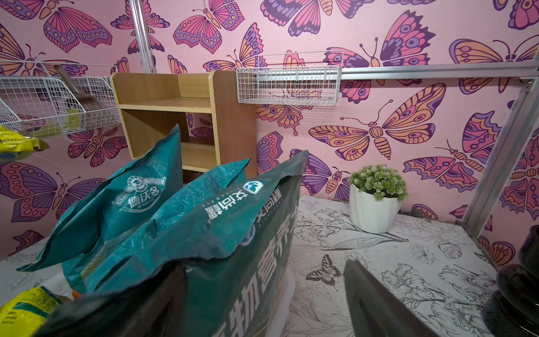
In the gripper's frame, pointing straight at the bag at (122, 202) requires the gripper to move down.
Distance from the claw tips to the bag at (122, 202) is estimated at 225 millimeters.
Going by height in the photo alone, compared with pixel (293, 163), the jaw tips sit lower.
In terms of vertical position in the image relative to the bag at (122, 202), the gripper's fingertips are further down.
